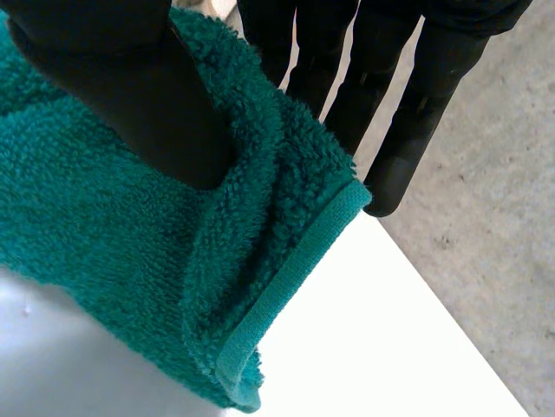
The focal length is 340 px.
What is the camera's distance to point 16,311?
0.152 metres

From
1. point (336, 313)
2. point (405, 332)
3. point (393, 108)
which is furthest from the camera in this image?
point (393, 108)

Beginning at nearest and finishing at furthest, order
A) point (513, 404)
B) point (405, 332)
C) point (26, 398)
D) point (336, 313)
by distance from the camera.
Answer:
1. point (26, 398)
2. point (336, 313)
3. point (405, 332)
4. point (513, 404)

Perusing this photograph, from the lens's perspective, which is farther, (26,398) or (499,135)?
(499,135)

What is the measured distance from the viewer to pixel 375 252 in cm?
53.3

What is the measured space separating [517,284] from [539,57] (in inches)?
14.58

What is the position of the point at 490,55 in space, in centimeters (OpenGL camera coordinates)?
(37.4, 26.1, -58.6)

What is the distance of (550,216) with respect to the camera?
53.6 cm

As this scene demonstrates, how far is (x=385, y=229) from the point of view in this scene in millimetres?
680

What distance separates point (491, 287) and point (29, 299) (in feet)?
2.124

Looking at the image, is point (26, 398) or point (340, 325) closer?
point (26, 398)

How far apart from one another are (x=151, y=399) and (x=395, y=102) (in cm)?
66.3

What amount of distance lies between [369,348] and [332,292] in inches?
2.47

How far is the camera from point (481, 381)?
492mm

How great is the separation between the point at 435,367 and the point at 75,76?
0.469 meters

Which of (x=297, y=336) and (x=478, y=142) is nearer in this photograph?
(x=297, y=336)

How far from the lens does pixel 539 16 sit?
55.0 centimetres

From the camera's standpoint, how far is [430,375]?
14.95 inches

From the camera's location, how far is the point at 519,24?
1.849ft

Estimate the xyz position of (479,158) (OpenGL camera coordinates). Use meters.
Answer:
(0.357, 0.082, -0.592)

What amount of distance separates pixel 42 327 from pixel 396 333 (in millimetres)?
354

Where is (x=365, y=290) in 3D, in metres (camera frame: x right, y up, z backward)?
(0.109, -0.102, -0.409)

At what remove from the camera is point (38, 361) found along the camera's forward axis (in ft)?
0.482
